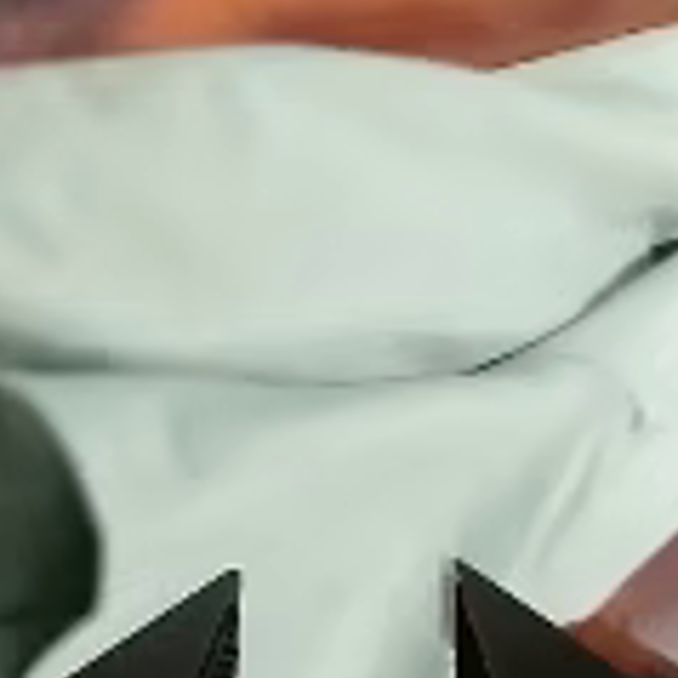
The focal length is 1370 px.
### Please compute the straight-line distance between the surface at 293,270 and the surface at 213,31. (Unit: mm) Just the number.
54

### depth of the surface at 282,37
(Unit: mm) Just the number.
279

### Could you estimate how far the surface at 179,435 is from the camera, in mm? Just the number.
277

